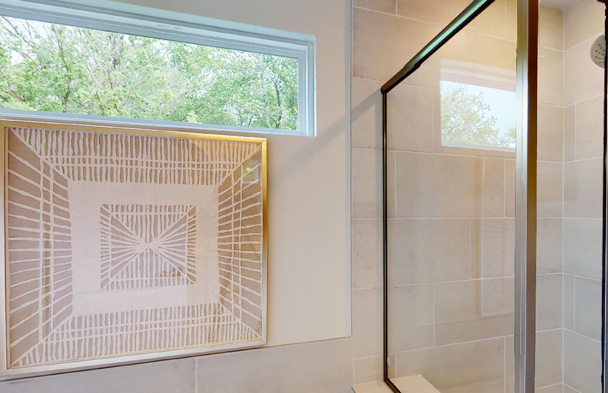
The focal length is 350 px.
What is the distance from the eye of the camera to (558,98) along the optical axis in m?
0.76

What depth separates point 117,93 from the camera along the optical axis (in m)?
1.39

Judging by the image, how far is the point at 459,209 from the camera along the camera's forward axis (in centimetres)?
107

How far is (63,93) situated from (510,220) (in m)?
1.48

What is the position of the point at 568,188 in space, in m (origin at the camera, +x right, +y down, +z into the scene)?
(0.63, -0.02, 0.75)

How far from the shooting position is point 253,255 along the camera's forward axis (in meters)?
1.34

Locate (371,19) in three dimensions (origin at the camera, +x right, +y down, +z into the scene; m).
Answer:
(0.29, -0.72, 1.45)

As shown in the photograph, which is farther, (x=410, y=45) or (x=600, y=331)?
(x=410, y=45)

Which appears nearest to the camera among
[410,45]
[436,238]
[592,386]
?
[592,386]

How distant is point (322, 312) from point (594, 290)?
927 millimetres

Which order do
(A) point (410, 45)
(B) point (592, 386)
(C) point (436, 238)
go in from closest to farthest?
(B) point (592, 386) → (C) point (436, 238) → (A) point (410, 45)

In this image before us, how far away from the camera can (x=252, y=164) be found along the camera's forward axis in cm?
136

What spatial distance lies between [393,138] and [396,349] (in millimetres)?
858

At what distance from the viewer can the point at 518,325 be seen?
0.72 meters

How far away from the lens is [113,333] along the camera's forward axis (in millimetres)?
1253

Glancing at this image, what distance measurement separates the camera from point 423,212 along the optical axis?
1.23m

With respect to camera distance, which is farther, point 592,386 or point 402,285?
point 402,285

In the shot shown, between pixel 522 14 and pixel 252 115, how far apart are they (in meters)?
1.01

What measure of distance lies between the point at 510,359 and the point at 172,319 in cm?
109

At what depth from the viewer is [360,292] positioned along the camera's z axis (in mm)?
1411

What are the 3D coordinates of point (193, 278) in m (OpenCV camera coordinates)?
(-0.38, 0.30, 1.31)

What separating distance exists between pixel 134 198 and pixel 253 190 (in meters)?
0.39

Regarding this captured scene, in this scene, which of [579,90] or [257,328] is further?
[257,328]
